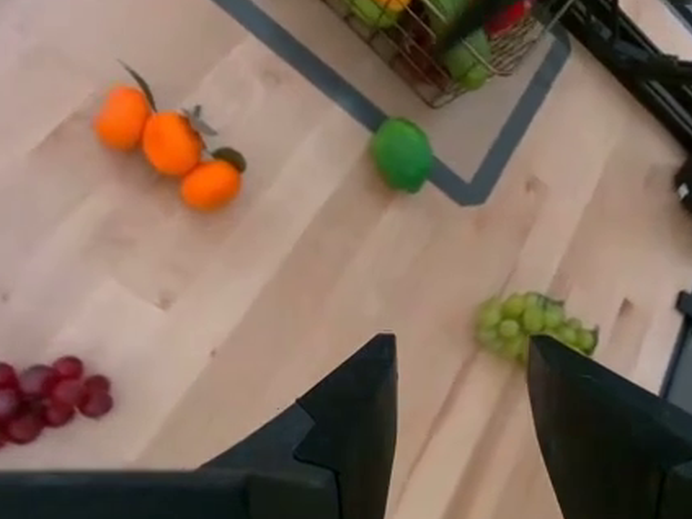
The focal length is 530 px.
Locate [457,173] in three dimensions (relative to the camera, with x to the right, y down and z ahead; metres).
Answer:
(0.112, -0.086, 0.520)

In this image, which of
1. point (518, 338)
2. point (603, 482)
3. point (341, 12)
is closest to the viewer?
point (603, 482)

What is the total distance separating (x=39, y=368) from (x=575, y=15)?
64.0 centimetres

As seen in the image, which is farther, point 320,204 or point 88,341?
point 320,204

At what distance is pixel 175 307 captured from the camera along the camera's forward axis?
0.41m

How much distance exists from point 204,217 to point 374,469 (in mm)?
376

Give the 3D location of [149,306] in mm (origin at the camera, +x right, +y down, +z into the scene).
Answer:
(-142, 34, 406)

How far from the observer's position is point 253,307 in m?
0.43

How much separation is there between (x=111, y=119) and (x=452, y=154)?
0.30 m

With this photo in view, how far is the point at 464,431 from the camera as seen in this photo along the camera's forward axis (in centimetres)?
46.5

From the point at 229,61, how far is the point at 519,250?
0.32 m

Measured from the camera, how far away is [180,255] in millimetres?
420

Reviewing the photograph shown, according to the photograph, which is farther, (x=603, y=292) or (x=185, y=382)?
(x=603, y=292)

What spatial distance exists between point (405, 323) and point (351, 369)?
1.274 ft

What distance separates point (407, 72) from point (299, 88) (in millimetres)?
114

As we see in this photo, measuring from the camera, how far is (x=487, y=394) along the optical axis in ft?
1.58

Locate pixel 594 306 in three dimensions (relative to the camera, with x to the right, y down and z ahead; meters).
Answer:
(0.270, 0.051, 0.545)

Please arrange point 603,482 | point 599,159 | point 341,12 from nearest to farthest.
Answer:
point 603,482 → point 341,12 → point 599,159

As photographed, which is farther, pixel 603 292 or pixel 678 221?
pixel 678 221

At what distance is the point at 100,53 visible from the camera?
17.02 inches

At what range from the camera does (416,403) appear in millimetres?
456

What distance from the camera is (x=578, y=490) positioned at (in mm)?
75

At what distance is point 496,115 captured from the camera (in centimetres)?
55.1
